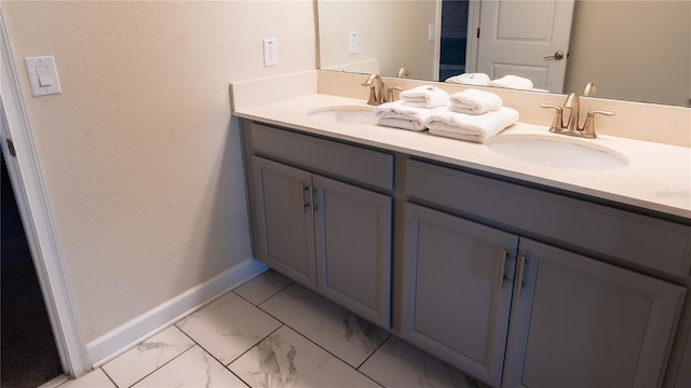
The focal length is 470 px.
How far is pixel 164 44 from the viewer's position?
1687 mm

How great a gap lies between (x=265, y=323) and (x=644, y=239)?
1.42 m

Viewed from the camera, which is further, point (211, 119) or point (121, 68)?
point (211, 119)

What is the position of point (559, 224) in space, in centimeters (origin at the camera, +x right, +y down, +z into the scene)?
(55, 8, 120)

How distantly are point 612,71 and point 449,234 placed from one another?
0.76m

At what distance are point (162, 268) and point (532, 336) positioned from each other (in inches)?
55.0

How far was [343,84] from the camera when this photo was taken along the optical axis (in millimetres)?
2229

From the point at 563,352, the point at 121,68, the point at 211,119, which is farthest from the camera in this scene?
the point at 211,119

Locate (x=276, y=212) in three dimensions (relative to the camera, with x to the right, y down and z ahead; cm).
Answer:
(-30, 8, 203)

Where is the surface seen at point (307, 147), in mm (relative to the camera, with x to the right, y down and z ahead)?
(-145, -177, 1771)

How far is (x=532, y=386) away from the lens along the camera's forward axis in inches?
55.1

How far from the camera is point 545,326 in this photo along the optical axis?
51.7 inches

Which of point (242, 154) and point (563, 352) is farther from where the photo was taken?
point (242, 154)

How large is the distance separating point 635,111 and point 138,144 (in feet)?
5.52

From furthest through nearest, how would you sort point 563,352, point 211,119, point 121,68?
1. point 211,119
2. point 121,68
3. point 563,352

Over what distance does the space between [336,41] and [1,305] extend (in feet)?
6.35

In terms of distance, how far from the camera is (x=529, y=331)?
4.43ft

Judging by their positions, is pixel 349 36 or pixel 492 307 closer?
pixel 492 307

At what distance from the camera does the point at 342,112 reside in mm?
2088

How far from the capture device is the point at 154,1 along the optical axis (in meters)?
1.63

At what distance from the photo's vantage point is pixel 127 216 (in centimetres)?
173

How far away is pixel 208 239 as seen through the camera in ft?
6.73

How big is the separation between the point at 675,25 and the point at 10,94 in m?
1.96
